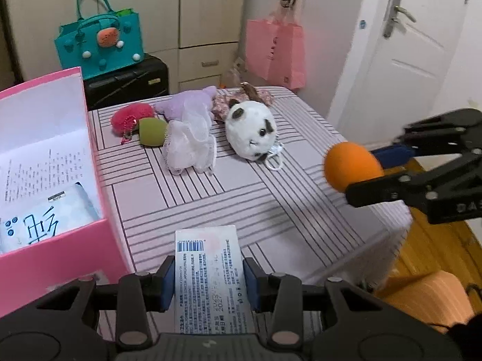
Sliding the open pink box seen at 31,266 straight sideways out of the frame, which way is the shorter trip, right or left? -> Left
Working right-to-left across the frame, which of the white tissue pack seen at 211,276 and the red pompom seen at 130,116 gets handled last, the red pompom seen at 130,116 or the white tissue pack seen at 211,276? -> The red pompom
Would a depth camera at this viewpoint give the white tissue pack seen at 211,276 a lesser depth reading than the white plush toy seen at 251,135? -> Yes
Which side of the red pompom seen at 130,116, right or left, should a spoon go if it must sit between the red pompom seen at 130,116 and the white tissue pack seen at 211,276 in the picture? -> Right
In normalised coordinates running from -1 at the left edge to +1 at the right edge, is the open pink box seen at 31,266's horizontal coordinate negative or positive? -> Negative
